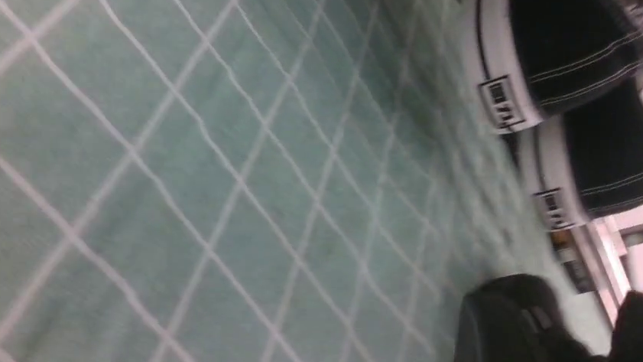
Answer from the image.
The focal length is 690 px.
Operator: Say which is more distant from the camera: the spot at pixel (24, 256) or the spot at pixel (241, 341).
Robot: the spot at pixel (241, 341)
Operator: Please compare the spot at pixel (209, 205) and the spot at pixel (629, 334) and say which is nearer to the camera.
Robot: the spot at pixel (629, 334)
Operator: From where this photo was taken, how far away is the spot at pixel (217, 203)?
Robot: 276mm
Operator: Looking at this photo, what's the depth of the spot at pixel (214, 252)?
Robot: 265mm
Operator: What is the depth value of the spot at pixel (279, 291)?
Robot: 297mm
